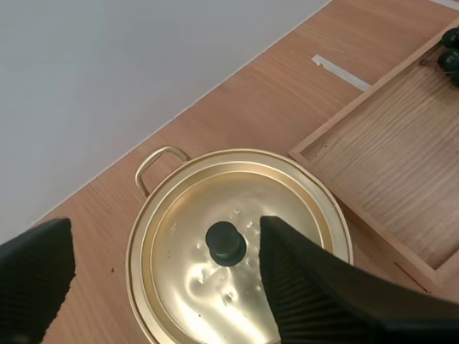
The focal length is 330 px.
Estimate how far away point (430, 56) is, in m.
0.362
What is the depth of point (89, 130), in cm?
36.3
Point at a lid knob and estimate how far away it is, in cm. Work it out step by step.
Pixel: (226, 241)
Edge pixels: (210, 251), (242, 235)
Size in the image = √((242 - 210)² + (251 - 235)²) = 36 px
Actual size ≈ 2.5 cm
Distance from the camera = focal length · actual size / size in the image = 330 · 2.5 / 36 = 22.9 cm
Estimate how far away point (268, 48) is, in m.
0.448
